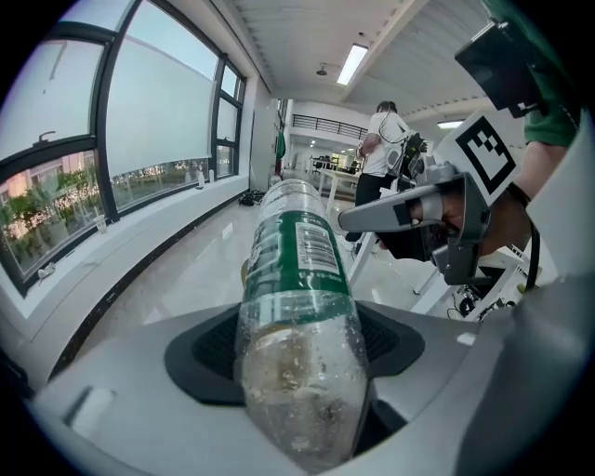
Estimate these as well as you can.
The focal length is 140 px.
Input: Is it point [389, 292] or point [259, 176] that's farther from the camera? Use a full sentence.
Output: As for point [389, 292] and point [259, 176], the farther away is point [259, 176].
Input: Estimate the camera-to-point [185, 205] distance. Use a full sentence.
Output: The z-distance from the camera to point [185, 205] is 1.24 meters.
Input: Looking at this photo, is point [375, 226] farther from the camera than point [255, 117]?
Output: No
